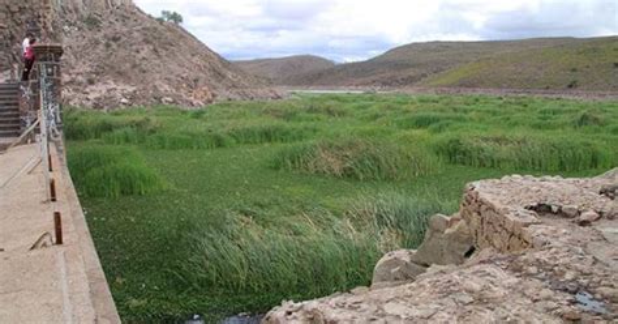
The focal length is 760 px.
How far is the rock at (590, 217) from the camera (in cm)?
708.4
